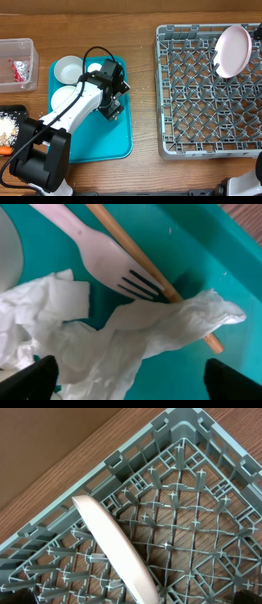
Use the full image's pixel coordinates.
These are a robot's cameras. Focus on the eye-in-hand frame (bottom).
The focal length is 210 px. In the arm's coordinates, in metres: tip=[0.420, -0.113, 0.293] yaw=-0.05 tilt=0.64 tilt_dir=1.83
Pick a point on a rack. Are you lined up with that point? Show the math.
Rack: at (213, 537)
Where the gripper would land, going straight down: (169, 571)
Error right in the image ≈ 0.074 m
Error up in the image ≈ 0.058 m
Image right, in the arm's axes = (cos(yaw), sin(yaw)) = (cos(-0.05), sin(-0.05)) = (0.999, -0.050)
Image up, in the arm's axes = (-sin(yaw), cos(yaw)) = (0.050, 0.999)
Move = error right × image right + error up × image up = 0.074 × (0.999, -0.050) + 0.058 × (0.050, 0.999) = (0.077, 0.054) m
New position = tip + move = (0.420, -0.113) + (0.077, 0.054) = (0.497, -0.059) m
Length of the move = √(0.077² + 0.054²) = 0.094 m
Lined up (within 0.02 m)? 0.094 ≥ 0.02, so no
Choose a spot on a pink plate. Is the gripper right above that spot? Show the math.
Pink plate: at (116, 553)
Where the gripper would land, going straight down: (169, 571)
Error right in the image ≈ -0.040 m
Error up in the image ≈ 0.024 m
Image right, in the arm's axes = (cos(yaw), sin(yaw)) = (cos(-0.05), sin(-0.05)) = (0.999, -0.050)
Image up, in the arm's axes = (-sin(yaw), cos(yaw)) = (0.050, 0.999)
Move = error right × image right + error up × image up = -0.040 × (0.999, -0.050) + 0.024 × (0.050, 0.999) = (-0.039, 0.026) m
New position = tip + move = (0.420, -0.113) + (-0.039, 0.026) = (0.381, -0.087) m
Length of the move = √((-0.039)² + 0.026²) = 0.047 m
Lined up (within 0.02 m)? 0.047 ≥ 0.02, so no
